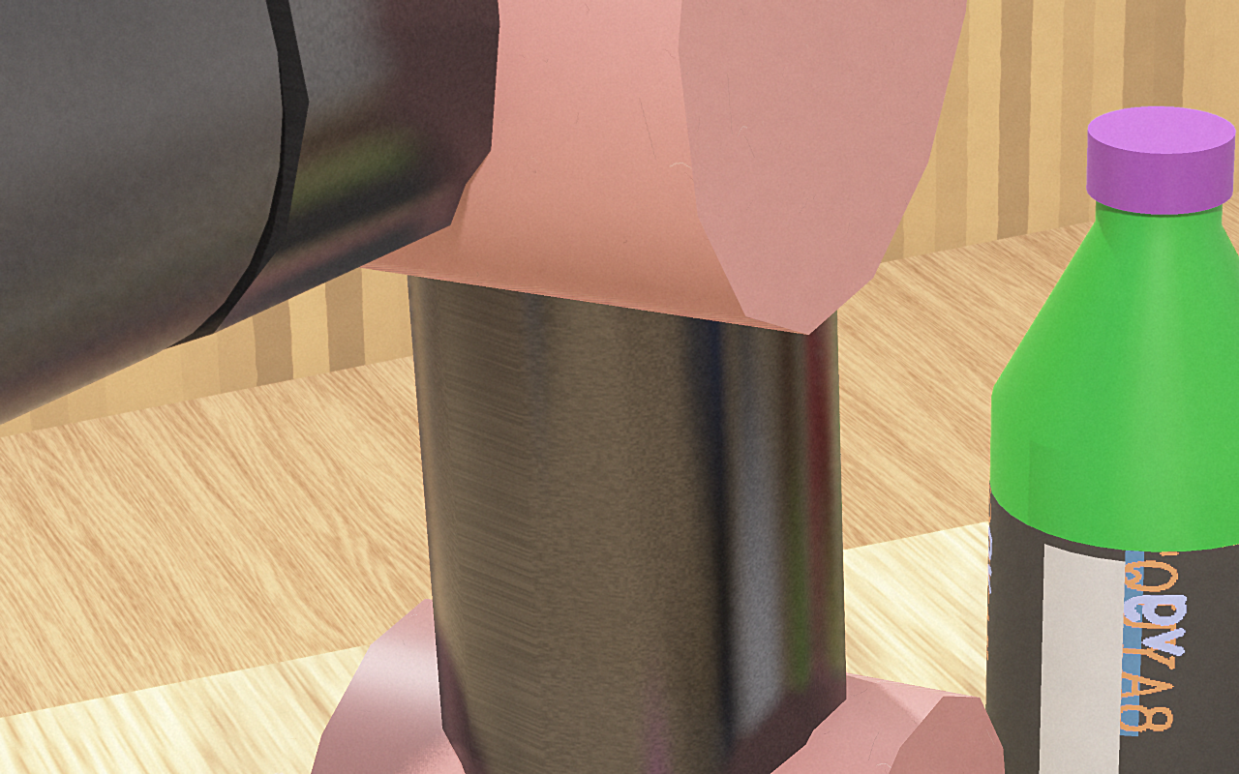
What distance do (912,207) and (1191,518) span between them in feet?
8.778

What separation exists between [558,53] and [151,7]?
0.053 meters

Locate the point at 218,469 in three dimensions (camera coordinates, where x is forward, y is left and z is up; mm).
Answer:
(3045, 323, -67)

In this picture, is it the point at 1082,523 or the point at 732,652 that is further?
the point at 1082,523

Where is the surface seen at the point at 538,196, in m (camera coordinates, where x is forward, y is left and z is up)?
(0.391, 0.008, 0.020)

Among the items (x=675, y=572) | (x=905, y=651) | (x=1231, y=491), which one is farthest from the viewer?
(x=905, y=651)

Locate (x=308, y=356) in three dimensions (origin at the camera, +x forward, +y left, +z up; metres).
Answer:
(3.216, 0.264, 0.026)

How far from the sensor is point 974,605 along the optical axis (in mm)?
1022

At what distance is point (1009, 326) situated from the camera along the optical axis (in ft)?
10.801

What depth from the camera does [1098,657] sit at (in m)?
0.787

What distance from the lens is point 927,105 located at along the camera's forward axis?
0.442m

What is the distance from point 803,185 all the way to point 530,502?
16.6 cm

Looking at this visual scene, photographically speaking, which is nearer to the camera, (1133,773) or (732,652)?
(732,652)

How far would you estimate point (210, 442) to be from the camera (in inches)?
121.90

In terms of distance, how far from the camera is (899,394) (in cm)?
315.8

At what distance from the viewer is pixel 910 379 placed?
10.453 ft

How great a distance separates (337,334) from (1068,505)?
246.6cm

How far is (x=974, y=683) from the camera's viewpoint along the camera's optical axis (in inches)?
38.56

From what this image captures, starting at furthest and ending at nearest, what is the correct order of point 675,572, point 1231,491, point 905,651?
point 905,651
point 1231,491
point 675,572

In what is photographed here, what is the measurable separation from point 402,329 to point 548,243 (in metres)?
2.853

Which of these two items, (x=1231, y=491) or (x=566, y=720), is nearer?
(x=566, y=720)

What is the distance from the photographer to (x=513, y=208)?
0.396 metres

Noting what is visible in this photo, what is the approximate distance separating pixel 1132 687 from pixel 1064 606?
0.072ft
